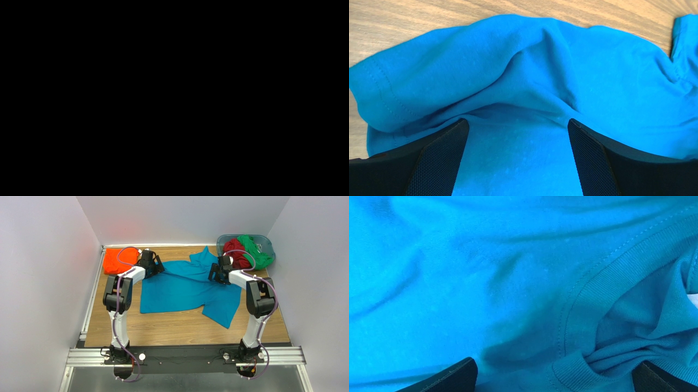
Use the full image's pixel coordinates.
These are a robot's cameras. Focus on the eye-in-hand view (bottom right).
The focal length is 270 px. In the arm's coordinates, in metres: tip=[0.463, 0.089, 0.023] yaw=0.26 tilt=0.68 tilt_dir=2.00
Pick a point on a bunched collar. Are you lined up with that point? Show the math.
Bunched collar: pixel (620, 289)
Going straight down, the gripper lands at: (553, 364)
Gap right in the image ≈ 0.035 m
Gap up in the image ≈ 0.041 m
Image right, in the arm's axes = (cos(yaw), sin(yaw)) = (cos(0.26), sin(0.26)) = (0.966, 0.257)
Image up, in the arm's axes = (-sin(yaw), cos(yaw)) = (-0.257, 0.966)
Move = gap right × image right + gap up × image up = 0.035 × (0.966, 0.257) + 0.041 × (-0.257, 0.966) = (0.023, 0.049) m
Target = tip + move = (0.463, 0.089) + (0.023, 0.049) = (0.486, 0.138) m
Length of the move = √(0.023² + 0.049²) = 0.054 m
Lined up (within 0.02 m)? 0.054 ≥ 0.02, so no
